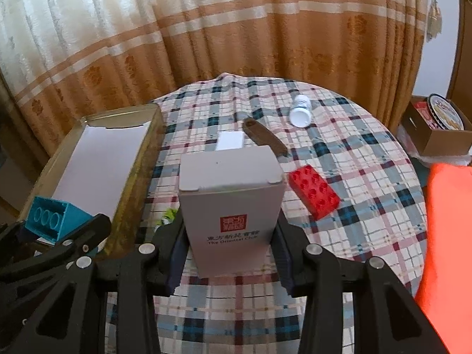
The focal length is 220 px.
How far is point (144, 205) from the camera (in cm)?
26.9
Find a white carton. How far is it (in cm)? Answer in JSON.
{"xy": [230, 192], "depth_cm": 7.9}
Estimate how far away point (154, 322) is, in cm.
4.7
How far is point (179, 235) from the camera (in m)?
0.09
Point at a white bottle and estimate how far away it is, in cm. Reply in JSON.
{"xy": [301, 109], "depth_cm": 30.8}
